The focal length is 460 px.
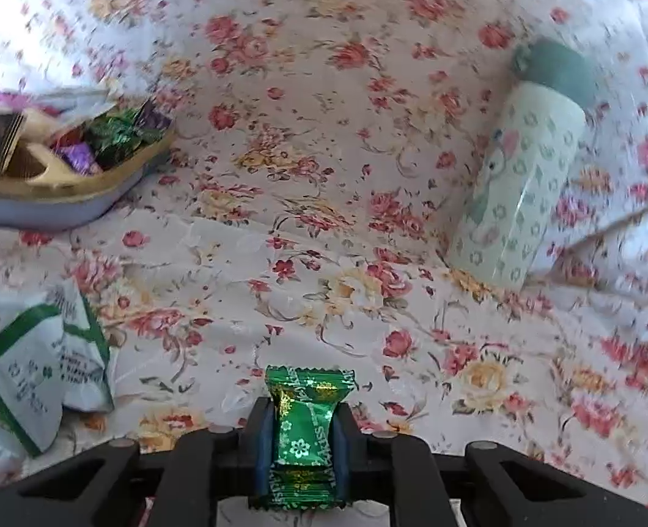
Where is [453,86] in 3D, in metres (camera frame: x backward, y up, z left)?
(-0.338, 0.144, -0.105)

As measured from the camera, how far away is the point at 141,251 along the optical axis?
0.760 ft

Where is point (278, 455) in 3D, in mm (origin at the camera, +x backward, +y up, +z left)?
(-110, -49, 12)

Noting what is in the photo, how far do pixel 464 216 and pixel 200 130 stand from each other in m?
0.245

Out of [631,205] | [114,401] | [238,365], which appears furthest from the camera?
[631,205]

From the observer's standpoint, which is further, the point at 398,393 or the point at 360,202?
the point at 360,202

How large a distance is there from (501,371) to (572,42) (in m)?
0.258

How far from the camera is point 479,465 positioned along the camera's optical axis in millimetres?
76

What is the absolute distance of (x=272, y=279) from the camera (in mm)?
235

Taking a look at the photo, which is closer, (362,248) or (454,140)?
(362,248)

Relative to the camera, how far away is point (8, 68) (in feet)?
1.159

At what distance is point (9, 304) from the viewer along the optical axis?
0.127 metres

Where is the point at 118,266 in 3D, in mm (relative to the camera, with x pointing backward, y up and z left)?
(-211, 0, 102)

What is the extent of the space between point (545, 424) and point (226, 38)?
34.7 cm

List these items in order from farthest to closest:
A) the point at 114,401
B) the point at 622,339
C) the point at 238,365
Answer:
the point at 622,339, the point at 238,365, the point at 114,401

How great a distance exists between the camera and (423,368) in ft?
0.663

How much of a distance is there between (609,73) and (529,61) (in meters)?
0.070

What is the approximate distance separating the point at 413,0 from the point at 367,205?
17.3cm

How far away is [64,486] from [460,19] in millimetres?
354

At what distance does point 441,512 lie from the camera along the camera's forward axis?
2.40 inches

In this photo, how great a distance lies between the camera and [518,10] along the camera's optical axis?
27.5 centimetres

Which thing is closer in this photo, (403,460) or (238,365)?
(403,460)

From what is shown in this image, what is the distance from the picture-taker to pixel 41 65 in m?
0.370
